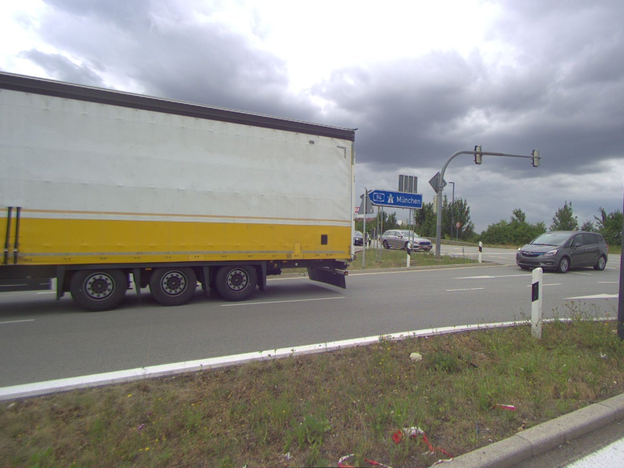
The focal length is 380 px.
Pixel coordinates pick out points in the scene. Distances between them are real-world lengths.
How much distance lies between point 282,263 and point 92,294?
4378 mm

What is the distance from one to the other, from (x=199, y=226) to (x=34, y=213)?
9.08ft

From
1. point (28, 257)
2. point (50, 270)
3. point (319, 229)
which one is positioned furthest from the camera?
point (319, 229)

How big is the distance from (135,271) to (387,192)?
42.6 feet

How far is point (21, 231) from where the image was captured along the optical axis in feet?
22.8

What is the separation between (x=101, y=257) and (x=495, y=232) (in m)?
44.3

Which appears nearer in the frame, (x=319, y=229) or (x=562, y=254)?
(x=319, y=229)

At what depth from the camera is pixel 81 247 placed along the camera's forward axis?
729cm

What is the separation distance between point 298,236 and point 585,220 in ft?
148

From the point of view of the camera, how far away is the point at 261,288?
883 cm

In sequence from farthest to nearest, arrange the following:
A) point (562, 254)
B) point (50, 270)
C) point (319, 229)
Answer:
point (562, 254), point (319, 229), point (50, 270)

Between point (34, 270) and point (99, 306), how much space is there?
1.29m

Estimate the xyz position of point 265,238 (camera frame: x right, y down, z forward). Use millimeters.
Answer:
(-1048, 106, 8792)

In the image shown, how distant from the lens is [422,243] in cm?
2676

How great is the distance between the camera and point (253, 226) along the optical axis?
8674mm

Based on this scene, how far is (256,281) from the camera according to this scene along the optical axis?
349 inches

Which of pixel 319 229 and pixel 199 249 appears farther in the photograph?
pixel 319 229

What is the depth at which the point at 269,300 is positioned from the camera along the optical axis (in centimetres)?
831

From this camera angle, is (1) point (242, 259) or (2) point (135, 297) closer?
(2) point (135, 297)

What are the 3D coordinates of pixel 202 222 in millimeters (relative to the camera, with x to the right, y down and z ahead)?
(-2275, -235, 8218)

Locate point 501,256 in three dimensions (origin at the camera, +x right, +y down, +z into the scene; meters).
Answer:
(10.37, 1.19, 20.39)

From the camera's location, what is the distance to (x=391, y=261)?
17.0 m

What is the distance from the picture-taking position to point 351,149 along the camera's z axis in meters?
9.75
